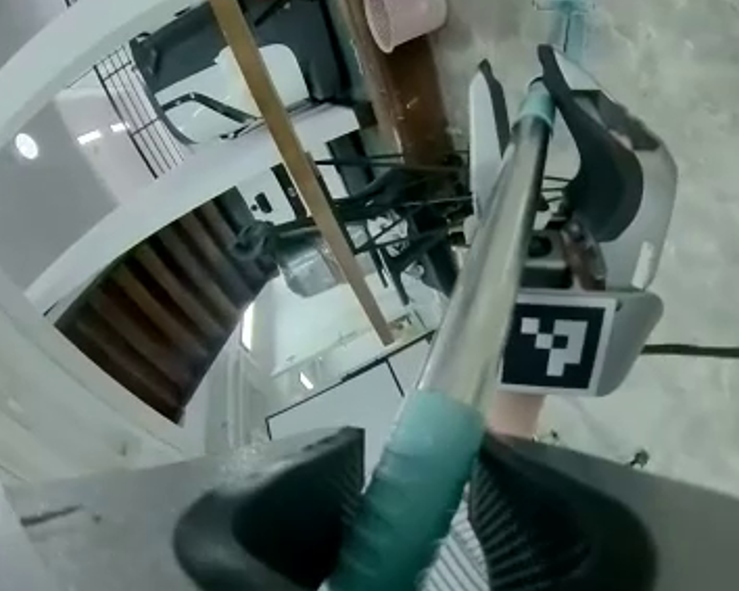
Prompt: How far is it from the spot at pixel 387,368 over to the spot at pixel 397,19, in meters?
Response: approx. 1.73 m

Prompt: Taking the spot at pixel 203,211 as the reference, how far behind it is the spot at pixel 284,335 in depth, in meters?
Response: approx. 1.17 m

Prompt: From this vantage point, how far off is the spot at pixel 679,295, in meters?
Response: approx. 0.57 m

